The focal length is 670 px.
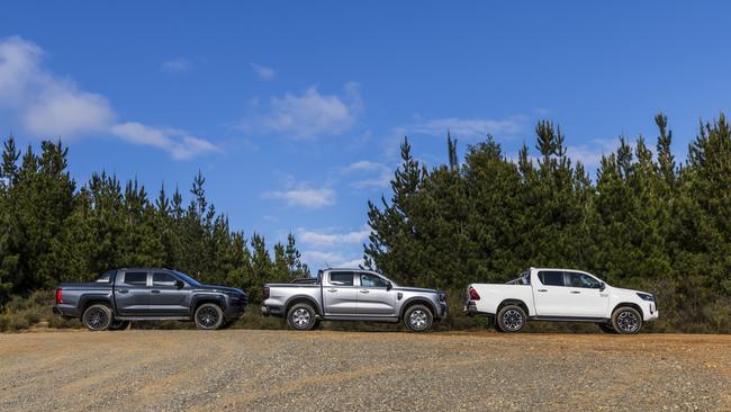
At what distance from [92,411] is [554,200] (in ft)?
72.3

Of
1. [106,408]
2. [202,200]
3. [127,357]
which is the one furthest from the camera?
[202,200]

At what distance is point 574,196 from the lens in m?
27.9

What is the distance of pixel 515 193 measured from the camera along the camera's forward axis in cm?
2806

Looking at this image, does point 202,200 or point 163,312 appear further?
point 202,200

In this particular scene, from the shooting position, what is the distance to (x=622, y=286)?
2519cm

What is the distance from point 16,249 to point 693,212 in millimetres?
29336

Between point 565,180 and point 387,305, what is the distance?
12954 mm

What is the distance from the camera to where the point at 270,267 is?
39.0 meters

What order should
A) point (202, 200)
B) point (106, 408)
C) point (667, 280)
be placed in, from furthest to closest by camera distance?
1. point (202, 200)
2. point (667, 280)
3. point (106, 408)

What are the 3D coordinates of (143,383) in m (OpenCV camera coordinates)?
(-3.36, 2.68, 10.17)

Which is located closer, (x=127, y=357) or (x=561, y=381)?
(x=561, y=381)

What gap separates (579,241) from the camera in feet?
86.2

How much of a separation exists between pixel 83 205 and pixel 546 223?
22701 mm

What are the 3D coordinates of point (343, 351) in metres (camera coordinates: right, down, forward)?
(-0.43, 2.83, 13.05)

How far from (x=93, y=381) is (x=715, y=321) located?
61.1 feet

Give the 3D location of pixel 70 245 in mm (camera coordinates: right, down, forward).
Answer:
(-13557, 1833, 30875)

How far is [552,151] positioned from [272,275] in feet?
55.2

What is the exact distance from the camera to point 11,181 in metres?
41.3

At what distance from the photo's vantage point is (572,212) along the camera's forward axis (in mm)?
27203

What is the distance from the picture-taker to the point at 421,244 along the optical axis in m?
30.2

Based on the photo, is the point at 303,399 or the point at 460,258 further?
the point at 460,258

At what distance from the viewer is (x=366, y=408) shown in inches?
309
